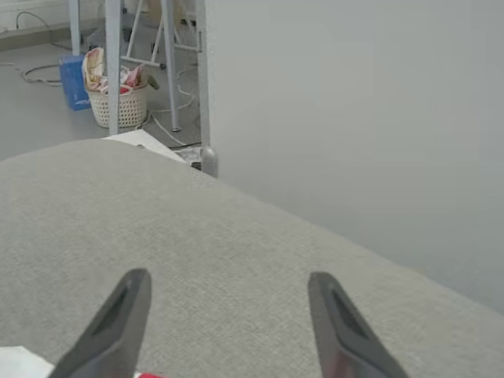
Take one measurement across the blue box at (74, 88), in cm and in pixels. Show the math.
Actual size ≈ 21.4 cm
Opposite edges: (70, 56), (77, 109)
Apparent size = √((77 - 70)² + (109 - 56)²) = 53 px
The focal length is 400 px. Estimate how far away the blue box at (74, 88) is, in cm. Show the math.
Distance = focal length × actual size / apparent size = 400 × 21.4 / 53 = 161.5 cm
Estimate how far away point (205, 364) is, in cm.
25.7
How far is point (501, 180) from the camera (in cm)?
43.4
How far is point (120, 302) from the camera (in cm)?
9.4
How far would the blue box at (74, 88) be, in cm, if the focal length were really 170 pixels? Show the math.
Distance = focal length × actual size / apparent size = 170 × 21.4 / 53 = 68.6 cm
